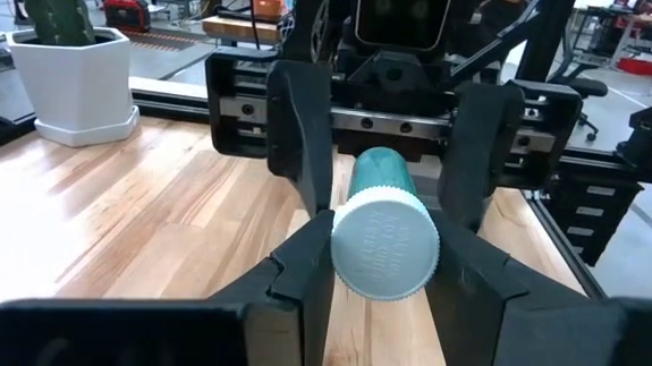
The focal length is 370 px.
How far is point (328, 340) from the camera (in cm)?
29.9
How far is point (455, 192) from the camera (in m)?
0.14
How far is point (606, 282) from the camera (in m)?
1.82
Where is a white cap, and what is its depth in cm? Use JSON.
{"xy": [384, 237], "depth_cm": 8.8}
